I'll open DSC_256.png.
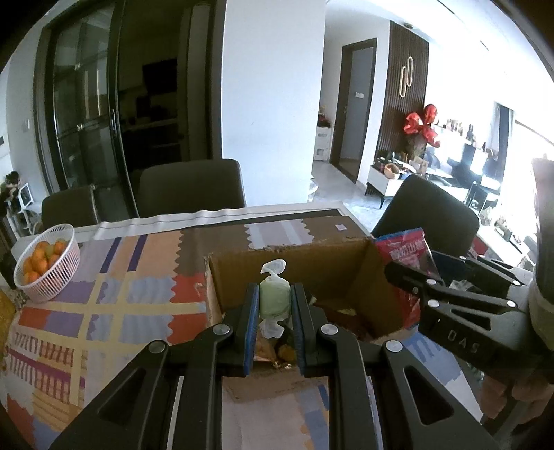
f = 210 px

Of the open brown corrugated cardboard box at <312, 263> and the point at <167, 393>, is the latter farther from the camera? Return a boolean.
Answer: False
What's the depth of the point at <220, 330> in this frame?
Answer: The camera is 7.6 cm from the point at <220, 330>.
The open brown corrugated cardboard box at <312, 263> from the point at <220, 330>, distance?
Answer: It's about 21.9 cm.
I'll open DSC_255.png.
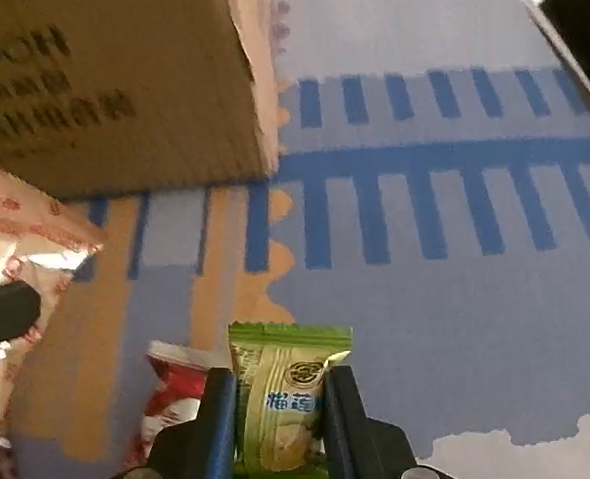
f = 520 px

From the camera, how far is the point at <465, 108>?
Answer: 24.0 cm from the camera.
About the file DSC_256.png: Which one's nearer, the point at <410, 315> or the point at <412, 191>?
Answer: The point at <410, 315> is nearer.
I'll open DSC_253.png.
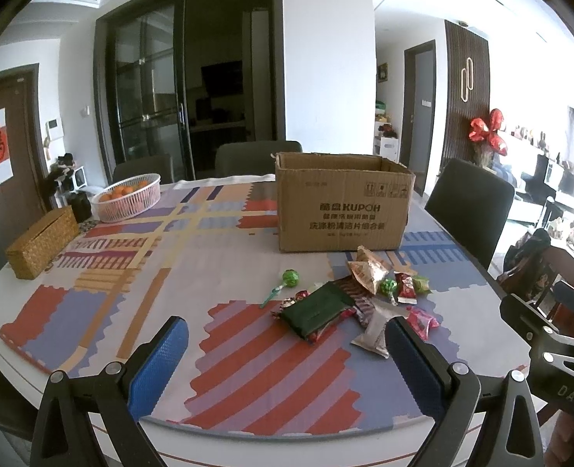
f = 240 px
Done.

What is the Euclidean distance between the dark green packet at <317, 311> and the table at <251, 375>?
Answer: I get 10.8 cm.
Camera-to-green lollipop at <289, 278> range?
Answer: 33.7 cm.
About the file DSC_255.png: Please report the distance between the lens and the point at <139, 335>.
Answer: Looks like 18.7 cm.
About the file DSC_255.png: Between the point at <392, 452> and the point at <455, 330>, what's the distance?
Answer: My estimate is 9.8 cm.
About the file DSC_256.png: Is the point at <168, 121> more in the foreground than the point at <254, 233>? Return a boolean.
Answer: False
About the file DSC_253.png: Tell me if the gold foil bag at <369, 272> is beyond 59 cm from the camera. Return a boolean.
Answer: False
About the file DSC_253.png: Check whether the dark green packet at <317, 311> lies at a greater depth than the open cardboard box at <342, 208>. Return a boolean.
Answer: False
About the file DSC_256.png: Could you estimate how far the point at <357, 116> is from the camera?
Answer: Close to 274.9 cm.
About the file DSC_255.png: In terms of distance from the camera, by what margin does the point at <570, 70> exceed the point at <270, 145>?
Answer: by 3.9 cm
